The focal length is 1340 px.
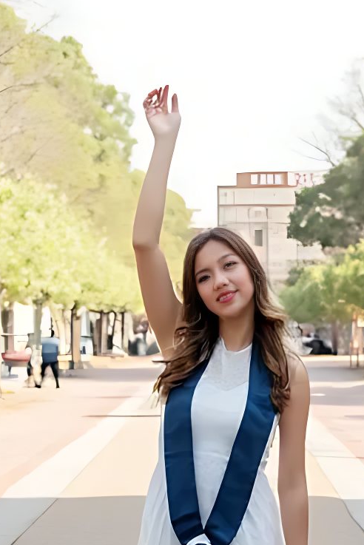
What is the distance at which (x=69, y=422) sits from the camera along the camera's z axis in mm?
23413

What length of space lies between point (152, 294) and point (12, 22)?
160 ft

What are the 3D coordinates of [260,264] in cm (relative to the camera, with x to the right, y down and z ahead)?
(22, -2, 378)

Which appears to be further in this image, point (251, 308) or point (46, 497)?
point (46, 497)

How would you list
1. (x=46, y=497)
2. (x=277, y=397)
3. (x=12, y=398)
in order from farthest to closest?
1. (x=12, y=398)
2. (x=46, y=497)
3. (x=277, y=397)

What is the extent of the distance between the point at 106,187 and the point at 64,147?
9.90 meters

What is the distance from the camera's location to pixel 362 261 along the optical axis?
43.9 meters

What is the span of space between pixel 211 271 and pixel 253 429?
0.46 m

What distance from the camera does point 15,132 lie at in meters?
44.2

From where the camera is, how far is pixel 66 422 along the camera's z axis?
2343 centimetres

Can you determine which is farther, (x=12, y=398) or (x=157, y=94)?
(x=12, y=398)

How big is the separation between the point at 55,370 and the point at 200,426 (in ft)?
105

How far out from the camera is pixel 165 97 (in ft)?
13.2

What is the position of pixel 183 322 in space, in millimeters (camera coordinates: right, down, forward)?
(5, 140, 3733)

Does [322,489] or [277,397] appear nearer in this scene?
[277,397]

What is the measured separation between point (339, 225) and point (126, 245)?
32.4 ft

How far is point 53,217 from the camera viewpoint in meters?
39.3

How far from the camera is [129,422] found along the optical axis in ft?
75.7

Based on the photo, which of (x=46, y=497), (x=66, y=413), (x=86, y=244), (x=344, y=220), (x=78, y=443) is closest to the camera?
(x=46, y=497)

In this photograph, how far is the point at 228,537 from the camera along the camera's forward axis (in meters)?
3.43

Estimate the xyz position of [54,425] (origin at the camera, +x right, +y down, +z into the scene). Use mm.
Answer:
(-2155, 2590, 22748)

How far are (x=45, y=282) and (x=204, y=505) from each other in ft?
100

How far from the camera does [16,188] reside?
3377 cm
